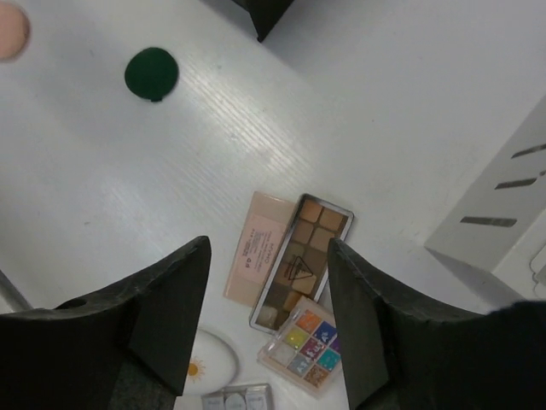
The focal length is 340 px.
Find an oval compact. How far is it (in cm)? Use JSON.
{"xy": [209, 363], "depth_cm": 30.4}
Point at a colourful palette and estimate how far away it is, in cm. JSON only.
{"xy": [307, 342], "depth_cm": 29.5}
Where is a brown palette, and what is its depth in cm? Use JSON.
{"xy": [303, 260], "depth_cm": 29.8}
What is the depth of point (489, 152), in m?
0.292
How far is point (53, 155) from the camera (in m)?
0.352
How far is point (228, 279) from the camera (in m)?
0.317
